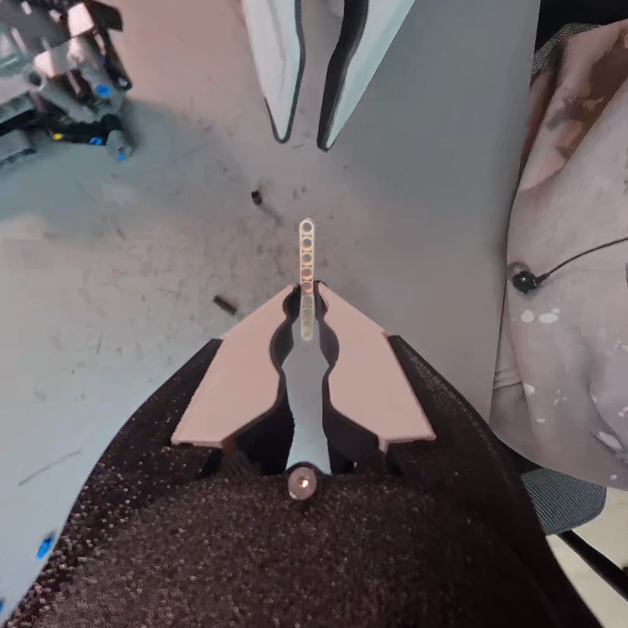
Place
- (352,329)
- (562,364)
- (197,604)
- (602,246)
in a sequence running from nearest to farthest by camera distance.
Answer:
(197,604)
(352,329)
(602,246)
(562,364)

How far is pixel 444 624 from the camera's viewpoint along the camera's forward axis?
37mm

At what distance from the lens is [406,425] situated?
0.219 ft

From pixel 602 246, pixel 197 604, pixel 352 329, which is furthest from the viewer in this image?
pixel 602 246

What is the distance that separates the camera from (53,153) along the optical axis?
0.146m

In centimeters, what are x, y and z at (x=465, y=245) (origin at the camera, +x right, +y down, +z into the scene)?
(10.8, -4.9, 18.7)

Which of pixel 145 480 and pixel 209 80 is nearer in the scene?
pixel 145 480

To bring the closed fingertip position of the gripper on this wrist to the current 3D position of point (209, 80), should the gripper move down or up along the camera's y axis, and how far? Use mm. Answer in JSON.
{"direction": "up", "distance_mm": 119}

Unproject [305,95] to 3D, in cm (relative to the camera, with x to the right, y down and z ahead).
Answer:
(-0.5, -13.2, 15.9)

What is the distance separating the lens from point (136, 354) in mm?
168

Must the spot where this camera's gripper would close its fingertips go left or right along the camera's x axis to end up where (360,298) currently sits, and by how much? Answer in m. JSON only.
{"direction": "right", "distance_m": 0.033}

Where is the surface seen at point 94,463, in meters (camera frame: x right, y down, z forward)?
(-0.146, 0.099, 0.174)

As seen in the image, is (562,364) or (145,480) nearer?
(145,480)

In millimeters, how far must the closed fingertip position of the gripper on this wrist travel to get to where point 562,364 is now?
161

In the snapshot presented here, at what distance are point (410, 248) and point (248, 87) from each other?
140 millimetres

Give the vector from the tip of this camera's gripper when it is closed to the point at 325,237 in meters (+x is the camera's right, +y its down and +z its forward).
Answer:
(0.008, -0.036, 0.021)

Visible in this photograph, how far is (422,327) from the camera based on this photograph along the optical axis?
192 millimetres

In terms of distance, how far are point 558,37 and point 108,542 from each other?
1.166ft

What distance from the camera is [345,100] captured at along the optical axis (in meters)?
0.102

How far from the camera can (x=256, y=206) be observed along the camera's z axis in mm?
165

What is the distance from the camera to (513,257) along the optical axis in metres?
0.169

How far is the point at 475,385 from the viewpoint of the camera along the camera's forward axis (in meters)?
0.205

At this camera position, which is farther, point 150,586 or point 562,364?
point 562,364

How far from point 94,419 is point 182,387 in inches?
5.82

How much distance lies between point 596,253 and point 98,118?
10.88 inches

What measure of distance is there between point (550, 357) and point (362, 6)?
20.1 cm

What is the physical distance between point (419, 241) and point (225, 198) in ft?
0.429
